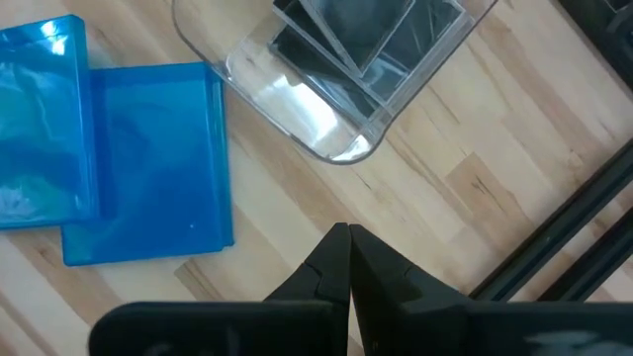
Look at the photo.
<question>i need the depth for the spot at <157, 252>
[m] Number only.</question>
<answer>0.281</answer>
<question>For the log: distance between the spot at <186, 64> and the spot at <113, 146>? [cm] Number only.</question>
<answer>9.7</answer>
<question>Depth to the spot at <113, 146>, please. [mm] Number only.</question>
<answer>280</answer>
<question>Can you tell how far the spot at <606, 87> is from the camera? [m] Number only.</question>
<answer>0.345</answer>
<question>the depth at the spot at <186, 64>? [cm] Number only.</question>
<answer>28.7</answer>
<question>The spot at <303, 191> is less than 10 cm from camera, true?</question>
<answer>No</answer>
